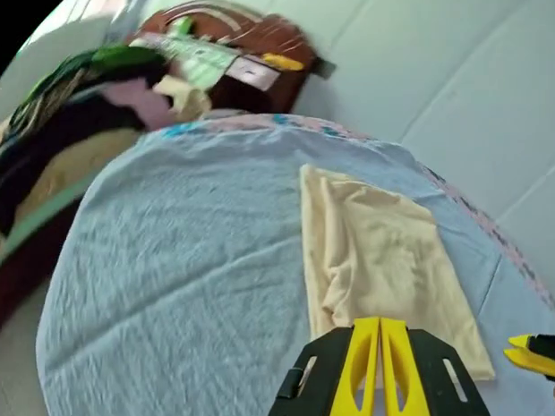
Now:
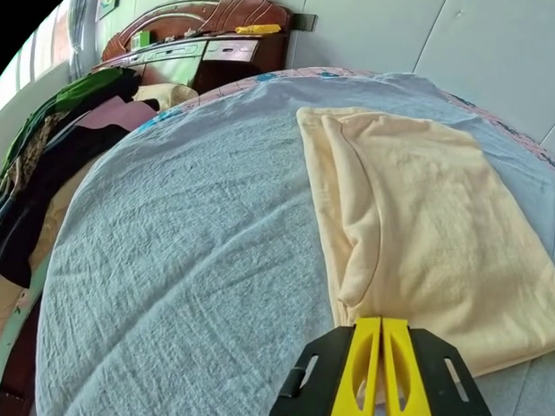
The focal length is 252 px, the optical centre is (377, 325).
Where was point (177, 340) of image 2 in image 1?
[191, 321]
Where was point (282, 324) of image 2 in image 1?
[270, 327]
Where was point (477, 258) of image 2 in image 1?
[413, 308]
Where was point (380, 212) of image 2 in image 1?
[352, 262]
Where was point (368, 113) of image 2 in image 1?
[355, 181]
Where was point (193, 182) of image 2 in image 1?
[214, 203]
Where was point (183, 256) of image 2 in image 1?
[203, 261]
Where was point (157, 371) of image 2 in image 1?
[171, 340]
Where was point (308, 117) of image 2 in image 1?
[310, 176]
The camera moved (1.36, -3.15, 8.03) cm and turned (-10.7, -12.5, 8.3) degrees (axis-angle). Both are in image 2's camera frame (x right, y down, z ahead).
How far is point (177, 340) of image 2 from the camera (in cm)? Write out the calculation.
Match in image 1: (191, 321)
Lens distortion: too large to triangulate
Depth ≈ 14.1 cm
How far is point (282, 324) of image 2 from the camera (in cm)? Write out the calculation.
Match in image 1: (270, 327)
Lens distortion: too large to triangulate
Depth ≈ 17.0 cm
